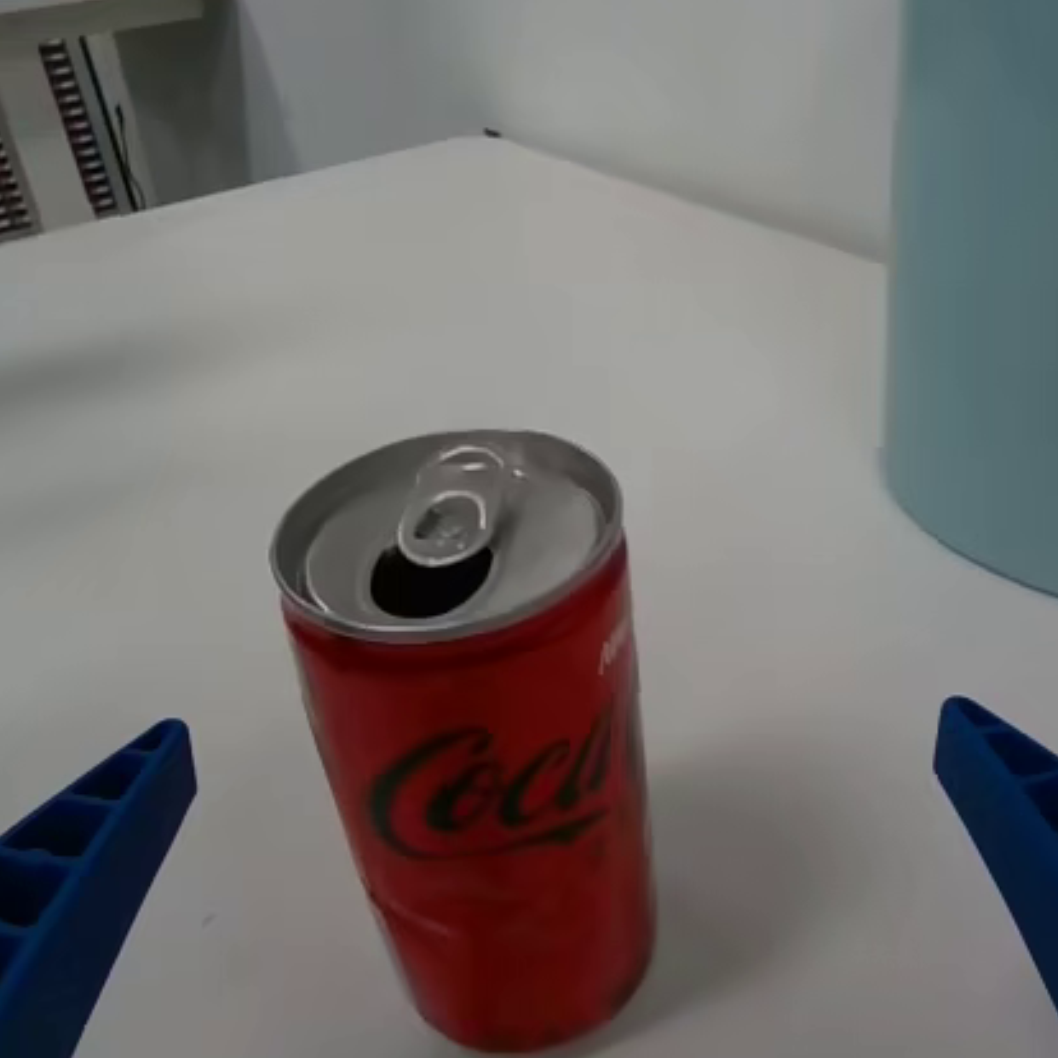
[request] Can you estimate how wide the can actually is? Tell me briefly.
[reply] It measures about 0.050 metres.
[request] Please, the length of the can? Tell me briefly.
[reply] It measures roughly 0.111 metres.
